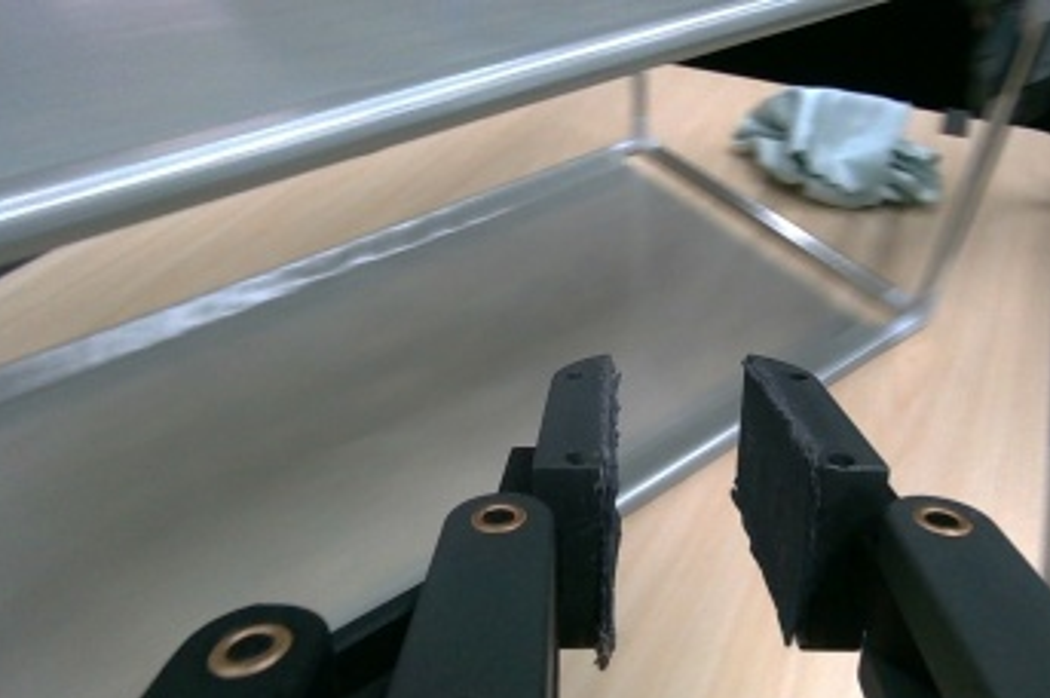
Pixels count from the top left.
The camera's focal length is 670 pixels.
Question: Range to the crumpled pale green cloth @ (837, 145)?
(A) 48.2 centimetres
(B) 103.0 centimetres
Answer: (A)

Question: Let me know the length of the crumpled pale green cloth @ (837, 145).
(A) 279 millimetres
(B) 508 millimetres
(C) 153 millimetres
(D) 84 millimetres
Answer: (C)

